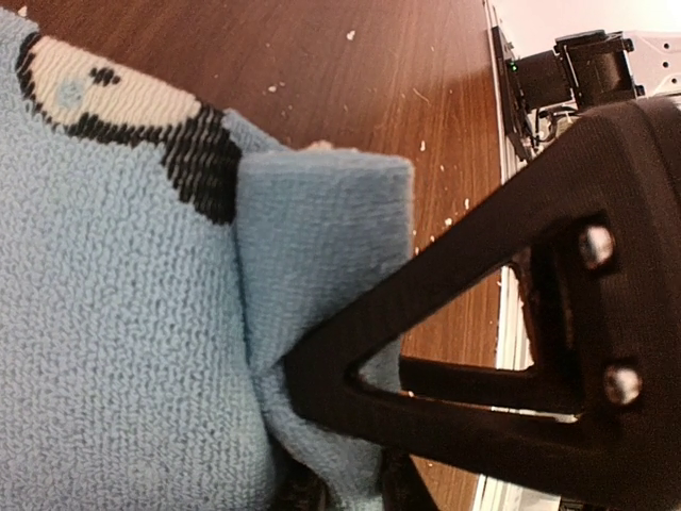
I need to know whether the blue towel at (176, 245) is less than 50 millimetres from the hand's fingertips. (Y/N)
Answer: N
